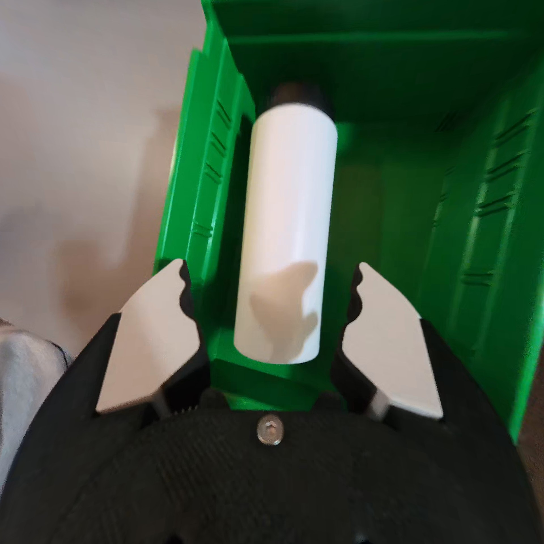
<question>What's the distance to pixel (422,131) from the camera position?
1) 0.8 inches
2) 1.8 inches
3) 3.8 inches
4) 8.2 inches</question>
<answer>4</answer>
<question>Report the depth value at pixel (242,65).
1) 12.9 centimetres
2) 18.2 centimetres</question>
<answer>2</answer>
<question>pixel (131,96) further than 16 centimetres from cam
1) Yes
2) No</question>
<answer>1</answer>
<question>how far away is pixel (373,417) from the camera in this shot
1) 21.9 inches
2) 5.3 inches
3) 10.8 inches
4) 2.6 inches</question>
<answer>4</answer>
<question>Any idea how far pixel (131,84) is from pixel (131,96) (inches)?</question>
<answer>0.6 inches</answer>
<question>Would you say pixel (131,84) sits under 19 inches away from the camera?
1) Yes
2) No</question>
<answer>1</answer>
